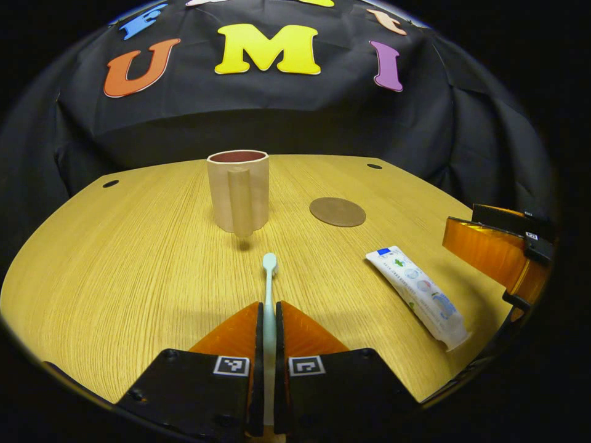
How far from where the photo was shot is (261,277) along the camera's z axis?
0.186 m

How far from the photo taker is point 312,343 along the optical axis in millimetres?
86

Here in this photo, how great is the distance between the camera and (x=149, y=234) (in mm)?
216

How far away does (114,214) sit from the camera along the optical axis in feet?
0.798

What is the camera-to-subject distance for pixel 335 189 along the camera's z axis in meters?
0.384

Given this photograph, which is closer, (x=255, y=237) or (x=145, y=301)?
(x=145, y=301)

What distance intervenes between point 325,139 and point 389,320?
627 millimetres

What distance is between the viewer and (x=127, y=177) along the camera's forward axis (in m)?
0.411

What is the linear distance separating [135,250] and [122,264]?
1.17 inches

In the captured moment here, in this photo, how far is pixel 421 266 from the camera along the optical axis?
213 mm

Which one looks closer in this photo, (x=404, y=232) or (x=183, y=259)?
(x=183, y=259)

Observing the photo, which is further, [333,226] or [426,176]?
[426,176]

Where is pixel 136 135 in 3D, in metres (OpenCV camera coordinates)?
(-0.481, -0.317, 0.408)

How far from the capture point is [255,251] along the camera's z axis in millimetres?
216

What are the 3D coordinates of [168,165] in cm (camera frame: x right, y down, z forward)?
(-38.8, -20.6, 49.6)

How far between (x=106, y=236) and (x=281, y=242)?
10.56 inches

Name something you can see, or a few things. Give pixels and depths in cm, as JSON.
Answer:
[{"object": "toothbrush", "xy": [269, 271], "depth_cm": 17.5}]

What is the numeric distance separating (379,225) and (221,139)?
0.509 m
